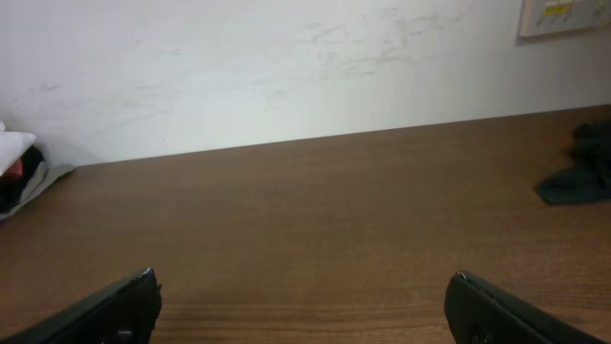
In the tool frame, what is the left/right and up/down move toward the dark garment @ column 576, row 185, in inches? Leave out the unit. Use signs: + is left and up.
(-13.0, -3.9)
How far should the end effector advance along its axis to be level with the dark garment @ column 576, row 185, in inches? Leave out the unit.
10.3
